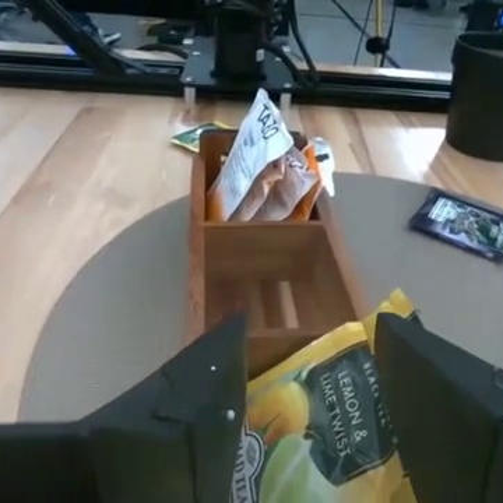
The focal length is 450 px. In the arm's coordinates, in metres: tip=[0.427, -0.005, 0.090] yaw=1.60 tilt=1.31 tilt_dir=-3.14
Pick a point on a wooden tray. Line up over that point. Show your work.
Wooden tray: pixel (270, 270)
Going straight down, the gripper lands at: (290, 470)
Offset right in the picture: about -0.006 m
Offset up in the picture: about 0.125 m
Picture right, in the arm's axes = (cos(yaw), sin(yaw)) = (cos(1.60), sin(1.60)) = (-0.029, 1.000)
Picture up, in the arm's axes = (-sin(yaw), cos(yaw)) = (-1.000, -0.029)
Move = offset right * picture right + offset up * picture up = -0.006 * (-0.029, 1.000) + 0.125 * (-1.000, -0.029) = (-0.125, -0.010) m
Target = tip + move = (0.427, -0.005) + (-0.125, -0.010) = (0.302, -0.015) m
Length of the move = sqrt((-0.125)^2 + (-0.010)^2) = 0.125 m
Lined up already (within 0.02 m)? 0.125 >= 0.02, so no
